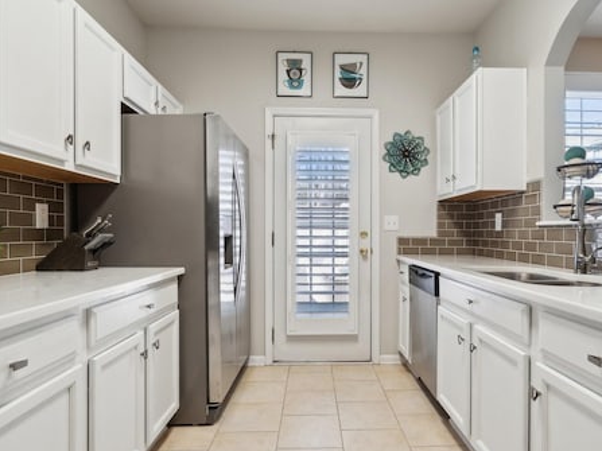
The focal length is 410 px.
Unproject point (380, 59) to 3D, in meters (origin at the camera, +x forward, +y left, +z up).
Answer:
(3.27, -0.65, 1.33)

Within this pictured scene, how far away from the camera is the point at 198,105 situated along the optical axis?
3.28 metres

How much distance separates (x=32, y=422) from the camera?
1.09 metres

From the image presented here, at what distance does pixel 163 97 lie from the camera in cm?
282

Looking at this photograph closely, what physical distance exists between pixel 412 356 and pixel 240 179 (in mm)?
1706

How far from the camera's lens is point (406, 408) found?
94.1 inches

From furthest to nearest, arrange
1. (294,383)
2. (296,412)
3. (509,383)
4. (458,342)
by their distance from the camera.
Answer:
(294,383) > (296,412) > (458,342) > (509,383)

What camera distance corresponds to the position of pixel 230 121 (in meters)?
3.27

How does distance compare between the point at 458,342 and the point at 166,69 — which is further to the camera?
the point at 166,69

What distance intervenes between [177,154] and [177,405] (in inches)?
52.4

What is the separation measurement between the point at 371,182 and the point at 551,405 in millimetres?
2250

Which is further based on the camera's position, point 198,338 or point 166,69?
point 166,69

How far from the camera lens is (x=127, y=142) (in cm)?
225

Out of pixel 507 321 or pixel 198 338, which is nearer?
pixel 507 321

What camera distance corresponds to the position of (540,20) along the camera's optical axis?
228cm

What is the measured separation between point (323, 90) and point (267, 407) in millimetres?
2352

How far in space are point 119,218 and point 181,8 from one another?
1708 mm

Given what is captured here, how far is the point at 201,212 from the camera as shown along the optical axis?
221cm

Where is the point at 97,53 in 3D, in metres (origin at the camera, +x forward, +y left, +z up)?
(1.96, 0.94, 0.80)

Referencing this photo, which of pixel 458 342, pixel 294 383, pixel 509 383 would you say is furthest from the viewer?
pixel 294 383

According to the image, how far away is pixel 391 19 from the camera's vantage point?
305 centimetres

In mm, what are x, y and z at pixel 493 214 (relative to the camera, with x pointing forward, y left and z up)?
(2841, -1381, 76)

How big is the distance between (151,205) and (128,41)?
145 cm
